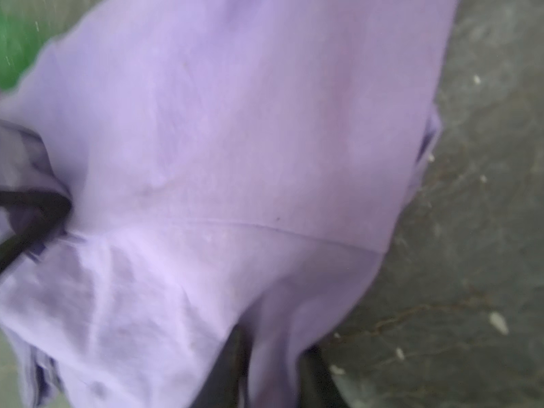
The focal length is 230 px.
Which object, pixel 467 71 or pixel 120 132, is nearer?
pixel 467 71

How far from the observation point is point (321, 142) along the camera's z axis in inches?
3.49

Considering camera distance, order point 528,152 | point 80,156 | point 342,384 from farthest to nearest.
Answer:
point 80,156, point 342,384, point 528,152

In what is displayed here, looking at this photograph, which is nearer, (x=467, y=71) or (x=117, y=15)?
(x=467, y=71)

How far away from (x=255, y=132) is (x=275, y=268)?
54 millimetres

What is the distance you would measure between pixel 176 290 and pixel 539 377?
5.14 inches

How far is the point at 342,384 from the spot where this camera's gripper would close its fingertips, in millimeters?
37

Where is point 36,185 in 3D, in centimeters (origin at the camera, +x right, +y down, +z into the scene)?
(-13.7, -1.0, 13.2)

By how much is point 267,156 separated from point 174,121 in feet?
0.151

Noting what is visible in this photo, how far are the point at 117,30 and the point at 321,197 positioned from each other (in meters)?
0.123

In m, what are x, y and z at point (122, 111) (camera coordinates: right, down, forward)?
(-0.073, -0.043, 0.112)

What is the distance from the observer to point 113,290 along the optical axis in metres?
0.114

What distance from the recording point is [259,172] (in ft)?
0.314

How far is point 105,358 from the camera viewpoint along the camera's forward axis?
11.1cm

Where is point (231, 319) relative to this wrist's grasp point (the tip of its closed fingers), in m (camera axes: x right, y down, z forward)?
(-0.016, -0.005, 0.003)

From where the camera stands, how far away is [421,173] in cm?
8.2

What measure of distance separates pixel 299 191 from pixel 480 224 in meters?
0.061

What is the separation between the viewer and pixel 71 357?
0.112 m

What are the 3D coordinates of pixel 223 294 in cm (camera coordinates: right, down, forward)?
(-2.1, 3.7, 9.9)

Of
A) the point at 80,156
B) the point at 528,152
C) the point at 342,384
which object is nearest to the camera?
the point at 528,152

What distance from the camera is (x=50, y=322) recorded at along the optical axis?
0.113 metres

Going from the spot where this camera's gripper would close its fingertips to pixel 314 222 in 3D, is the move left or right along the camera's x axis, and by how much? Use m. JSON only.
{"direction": "right", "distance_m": 0.019}

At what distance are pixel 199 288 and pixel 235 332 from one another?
0.088ft

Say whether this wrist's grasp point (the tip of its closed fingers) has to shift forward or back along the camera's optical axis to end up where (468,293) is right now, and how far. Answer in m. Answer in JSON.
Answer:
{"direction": "back", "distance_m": 0.017}

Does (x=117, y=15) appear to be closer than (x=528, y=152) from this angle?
No

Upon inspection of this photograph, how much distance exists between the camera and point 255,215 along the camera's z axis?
98 millimetres

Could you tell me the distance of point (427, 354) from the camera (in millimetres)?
82
